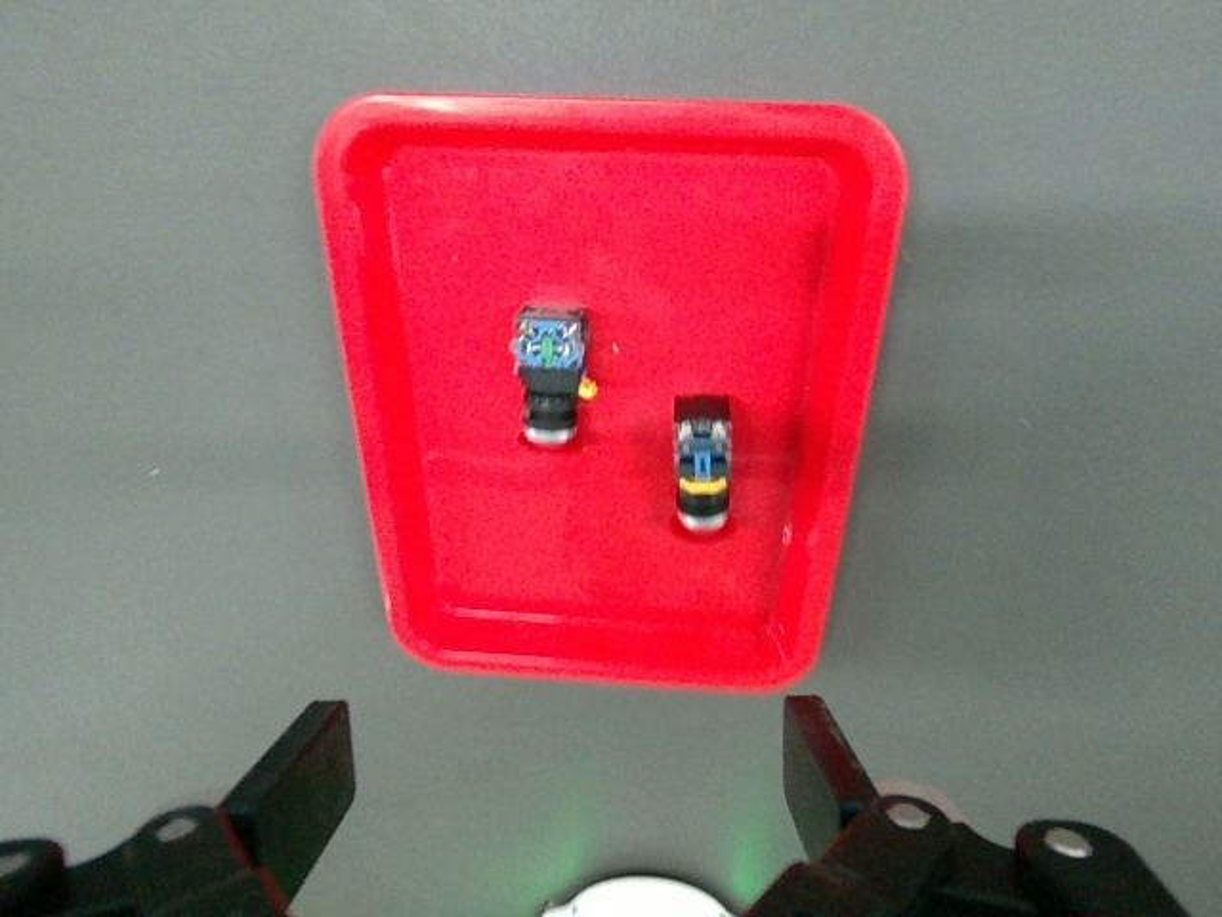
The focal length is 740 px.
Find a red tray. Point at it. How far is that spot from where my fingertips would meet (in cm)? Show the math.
Where the fingertips would meet: at (570, 746), depth ~ 16.4 cm
Red tray: at (722, 234), depth ~ 36.0 cm
Ahead = object depth - fingertip depth = 36.0 - 16.4 = 19.6 cm
Right of the fingertips ~ 6.2 cm
Down from the fingertips ~ -17.6 cm
Straight-line distance = sqrt(ahead**2 + right**2 + down**2) = sqrt(19.6**2 + 6.2**2 + (-17.6)**2) = 27.1 cm
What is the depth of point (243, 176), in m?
0.368
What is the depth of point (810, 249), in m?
0.359
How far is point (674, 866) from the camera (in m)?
0.590
